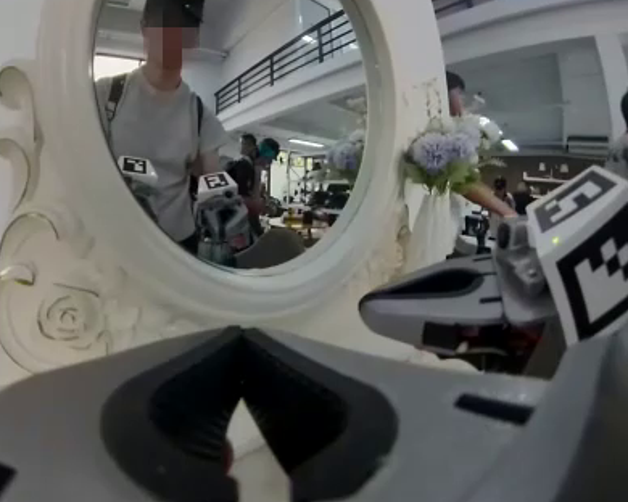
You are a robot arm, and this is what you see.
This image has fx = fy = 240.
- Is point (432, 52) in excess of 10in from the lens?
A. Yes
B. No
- A
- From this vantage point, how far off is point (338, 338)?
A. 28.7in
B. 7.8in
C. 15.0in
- C
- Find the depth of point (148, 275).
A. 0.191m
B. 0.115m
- A
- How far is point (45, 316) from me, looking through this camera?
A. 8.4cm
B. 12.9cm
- B
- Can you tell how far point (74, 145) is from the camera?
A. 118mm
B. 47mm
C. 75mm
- A
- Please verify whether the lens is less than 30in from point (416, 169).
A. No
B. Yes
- B
